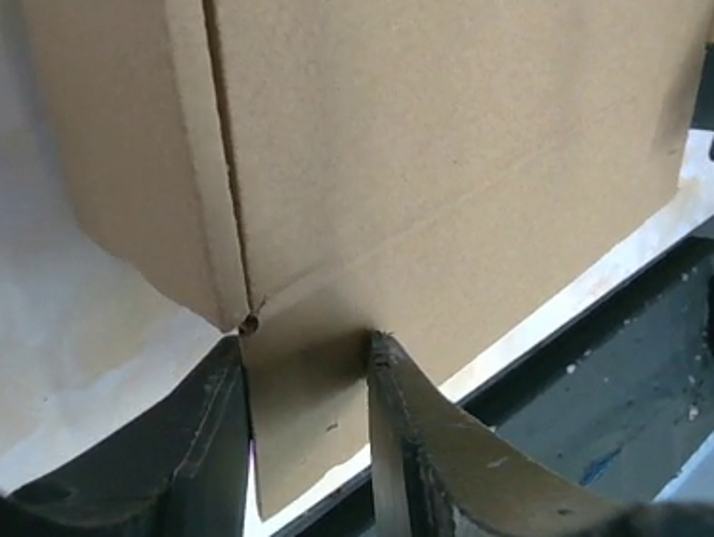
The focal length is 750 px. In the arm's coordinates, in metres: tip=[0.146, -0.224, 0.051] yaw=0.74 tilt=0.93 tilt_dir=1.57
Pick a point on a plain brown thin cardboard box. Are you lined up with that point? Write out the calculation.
Plain brown thin cardboard box: pixel (367, 46)
Spot straight below the gripper: (308, 353)
Error right in the picture ≈ -0.005 m, ignoring height (the point only appears right of the landing spot because of the viewpoint)
Error up in the picture ≈ 0.058 m
Picture right, in the arm's axes = (cos(yaw), sin(yaw)) = (cos(0.74), sin(0.74)) = (0.738, 0.674)
Picture up, in the arm's axes = (-sin(yaw), cos(yaw)) = (-0.674, 0.738)
Move = error right × picture right + error up × picture up = -0.005 × (0.738, 0.674) + 0.058 × (-0.674, 0.738) = (-0.043, 0.039) m
Target = tip + move = (0.146, -0.224) + (-0.043, 0.039) = (0.103, -0.185) m
Distance to move = √((-0.043)² + 0.039²) = 0.058 m
Lined up (within 0.02 m)? 0.058 ≥ 0.02, so no
